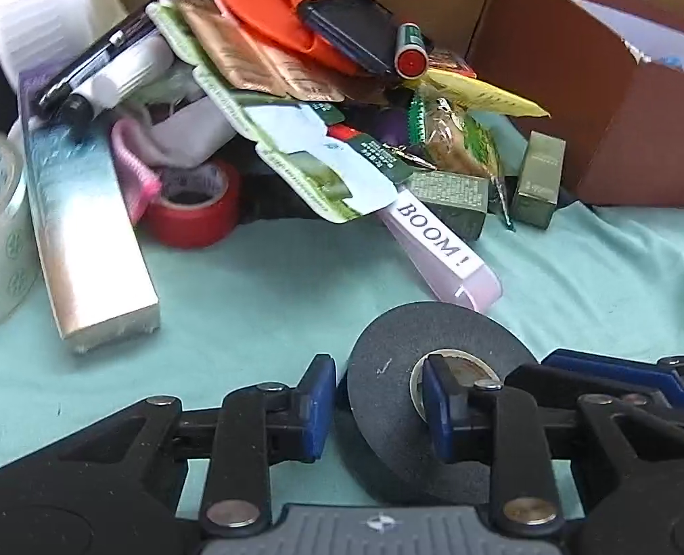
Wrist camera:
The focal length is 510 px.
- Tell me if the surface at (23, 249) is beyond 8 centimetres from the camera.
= Yep
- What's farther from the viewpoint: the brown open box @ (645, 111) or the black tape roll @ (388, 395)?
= brown open box
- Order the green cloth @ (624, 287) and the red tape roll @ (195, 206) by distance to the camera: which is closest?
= red tape roll
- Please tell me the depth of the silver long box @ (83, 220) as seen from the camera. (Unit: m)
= 0.173
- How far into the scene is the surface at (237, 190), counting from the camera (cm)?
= 21.8
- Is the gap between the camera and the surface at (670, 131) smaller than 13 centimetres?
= Nope
